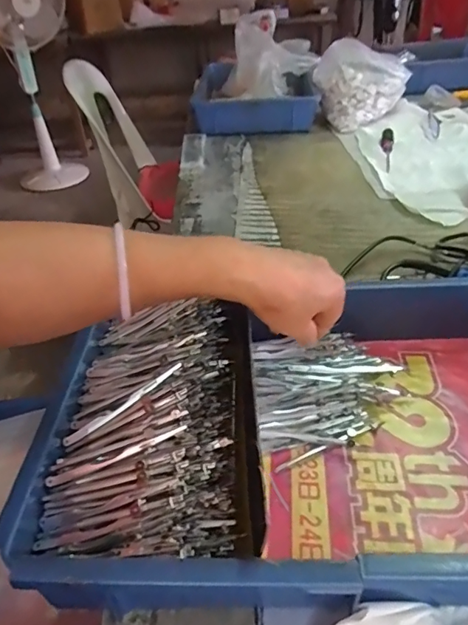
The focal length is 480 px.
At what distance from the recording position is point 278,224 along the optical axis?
751mm

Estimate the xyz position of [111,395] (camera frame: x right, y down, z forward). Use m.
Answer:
(-0.097, 0.066, 0.379)

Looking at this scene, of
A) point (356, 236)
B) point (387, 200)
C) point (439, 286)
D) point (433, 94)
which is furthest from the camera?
point (433, 94)

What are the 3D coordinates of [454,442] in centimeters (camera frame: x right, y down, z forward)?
(18.8, 11.0, 40.7)

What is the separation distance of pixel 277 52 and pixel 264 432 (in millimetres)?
1107

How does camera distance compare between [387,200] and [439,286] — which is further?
[387,200]

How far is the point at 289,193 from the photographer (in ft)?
2.73

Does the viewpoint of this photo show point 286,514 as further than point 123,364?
No

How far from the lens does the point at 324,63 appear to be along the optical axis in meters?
1.11

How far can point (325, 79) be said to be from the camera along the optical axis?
109.0cm

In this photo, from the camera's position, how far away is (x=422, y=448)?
15.86 inches

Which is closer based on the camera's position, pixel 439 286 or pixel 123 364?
pixel 123 364

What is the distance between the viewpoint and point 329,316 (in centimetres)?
39.4

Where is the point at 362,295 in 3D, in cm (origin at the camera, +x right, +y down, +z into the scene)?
(12.8, -1.7, 47.8)

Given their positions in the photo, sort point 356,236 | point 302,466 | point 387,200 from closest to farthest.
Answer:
point 302,466 < point 356,236 < point 387,200

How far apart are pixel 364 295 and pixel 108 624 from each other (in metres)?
0.35

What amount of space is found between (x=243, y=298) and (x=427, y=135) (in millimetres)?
895

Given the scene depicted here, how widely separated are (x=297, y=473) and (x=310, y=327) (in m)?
0.12

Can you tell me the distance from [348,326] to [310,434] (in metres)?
0.14

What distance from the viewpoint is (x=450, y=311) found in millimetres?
488

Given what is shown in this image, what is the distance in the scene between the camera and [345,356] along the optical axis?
45.6 cm

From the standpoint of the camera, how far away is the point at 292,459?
39.7cm

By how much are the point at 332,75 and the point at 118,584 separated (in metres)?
1.10
